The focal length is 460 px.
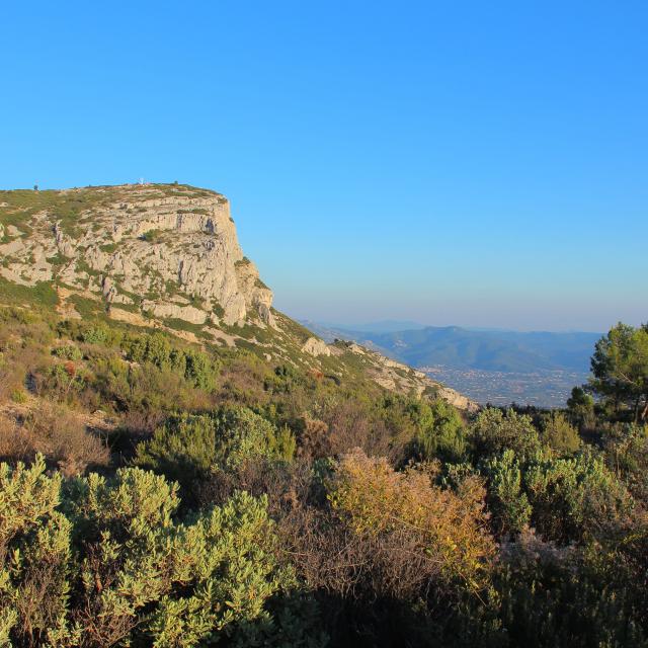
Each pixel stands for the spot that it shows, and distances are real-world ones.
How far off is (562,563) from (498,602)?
3.20 feet

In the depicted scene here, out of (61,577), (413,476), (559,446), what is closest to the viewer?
(61,577)

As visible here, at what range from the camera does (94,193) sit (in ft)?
253

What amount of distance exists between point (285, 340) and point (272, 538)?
60.9 m

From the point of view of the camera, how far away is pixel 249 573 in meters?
3.15

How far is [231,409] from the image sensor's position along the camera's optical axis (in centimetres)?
859

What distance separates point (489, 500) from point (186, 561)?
12.0 ft

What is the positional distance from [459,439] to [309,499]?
14.3ft

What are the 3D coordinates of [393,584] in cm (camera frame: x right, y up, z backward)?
(53, -201, -355)

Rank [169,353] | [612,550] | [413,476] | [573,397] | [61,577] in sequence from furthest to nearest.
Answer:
[573,397], [169,353], [413,476], [612,550], [61,577]

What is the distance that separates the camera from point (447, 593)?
347 centimetres

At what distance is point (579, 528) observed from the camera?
4938 mm

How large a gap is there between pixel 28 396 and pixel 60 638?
8454 millimetres

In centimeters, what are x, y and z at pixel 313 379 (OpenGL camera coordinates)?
(-44, -229, -1908)

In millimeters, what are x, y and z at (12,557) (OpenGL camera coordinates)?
(-2151, -1613, -3184)

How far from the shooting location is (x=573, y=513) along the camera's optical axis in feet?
16.4

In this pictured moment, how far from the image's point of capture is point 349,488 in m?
4.26

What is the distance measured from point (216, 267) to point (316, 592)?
62939 mm

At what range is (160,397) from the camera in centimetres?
1011

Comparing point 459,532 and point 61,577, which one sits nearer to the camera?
point 61,577

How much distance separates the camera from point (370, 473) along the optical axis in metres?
4.39

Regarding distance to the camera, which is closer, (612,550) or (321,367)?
(612,550)

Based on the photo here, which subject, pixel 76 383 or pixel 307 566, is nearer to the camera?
pixel 307 566
